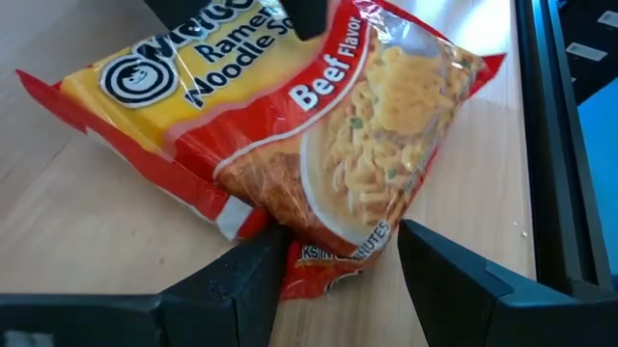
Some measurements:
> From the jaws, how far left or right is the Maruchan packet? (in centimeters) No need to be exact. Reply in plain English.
About 2 cm to the left.
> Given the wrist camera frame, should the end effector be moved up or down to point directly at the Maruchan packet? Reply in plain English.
Up, as the camera sees it.
